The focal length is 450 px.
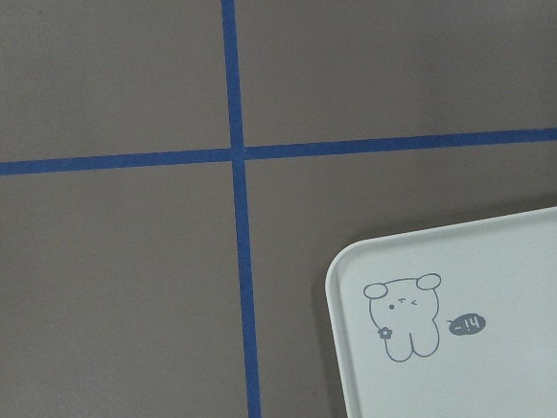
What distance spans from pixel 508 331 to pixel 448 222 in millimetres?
95

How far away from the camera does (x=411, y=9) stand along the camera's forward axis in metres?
0.339

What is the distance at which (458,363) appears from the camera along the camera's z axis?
13.37 inches

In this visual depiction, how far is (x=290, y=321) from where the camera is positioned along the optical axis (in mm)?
342

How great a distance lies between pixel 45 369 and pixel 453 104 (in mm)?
373

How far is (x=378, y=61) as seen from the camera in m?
0.340

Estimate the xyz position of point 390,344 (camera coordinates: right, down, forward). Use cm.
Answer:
(8.6, 10.4, 34.0)

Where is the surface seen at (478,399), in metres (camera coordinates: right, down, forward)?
(0.154, 0.146, 0.340)

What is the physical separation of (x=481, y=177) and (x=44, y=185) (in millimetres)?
334

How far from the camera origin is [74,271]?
34.3 cm

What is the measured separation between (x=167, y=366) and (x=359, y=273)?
163 millimetres

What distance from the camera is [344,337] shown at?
340 mm

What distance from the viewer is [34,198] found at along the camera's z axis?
343 millimetres

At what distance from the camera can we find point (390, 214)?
1.118ft

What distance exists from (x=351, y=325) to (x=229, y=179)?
14.5cm

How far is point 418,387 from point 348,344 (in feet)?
0.207

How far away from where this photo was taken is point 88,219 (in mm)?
343

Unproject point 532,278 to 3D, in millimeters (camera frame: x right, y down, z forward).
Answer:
(195, 53, 338)
